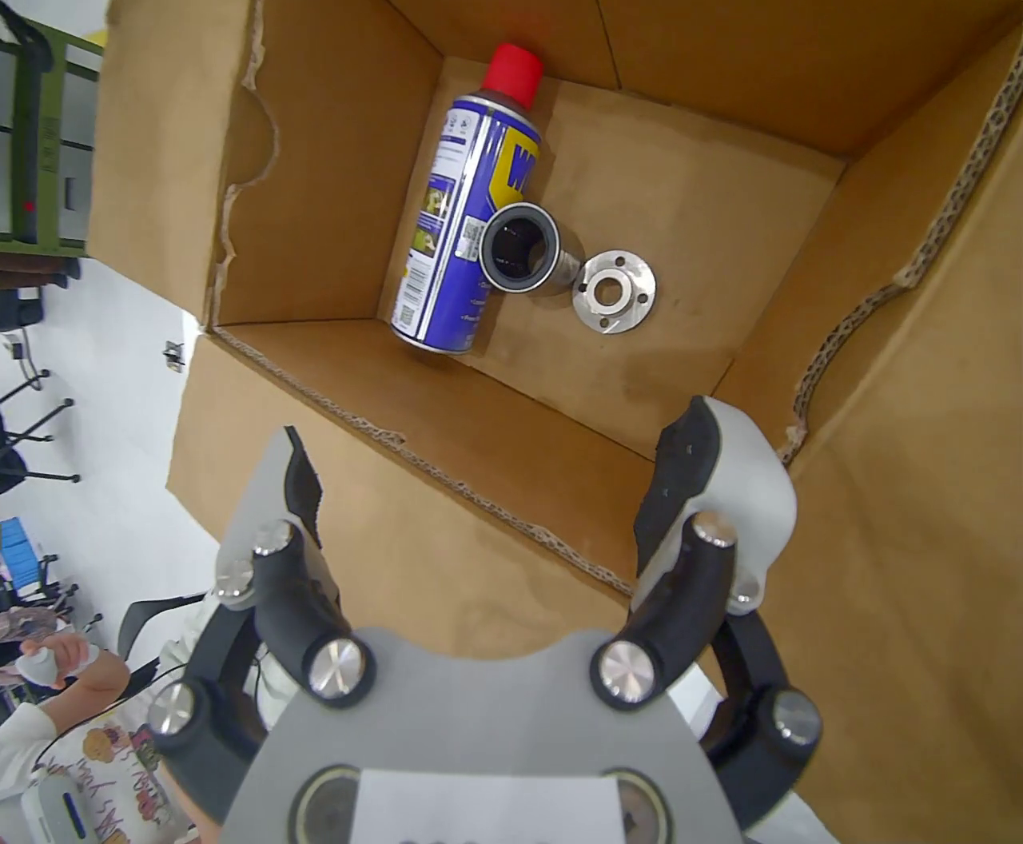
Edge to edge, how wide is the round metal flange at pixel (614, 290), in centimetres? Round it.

roughly 6 centimetres

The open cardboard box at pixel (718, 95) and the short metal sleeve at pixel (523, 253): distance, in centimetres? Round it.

roughly 14 centimetres

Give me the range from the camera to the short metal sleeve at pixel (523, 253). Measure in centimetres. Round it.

roughly 26 centimetres

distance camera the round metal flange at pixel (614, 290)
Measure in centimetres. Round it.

roughly 27 centimetres

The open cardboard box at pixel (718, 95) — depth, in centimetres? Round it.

roughly 20 centimetres

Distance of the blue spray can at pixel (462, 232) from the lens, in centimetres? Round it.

roughly 25 centimetres

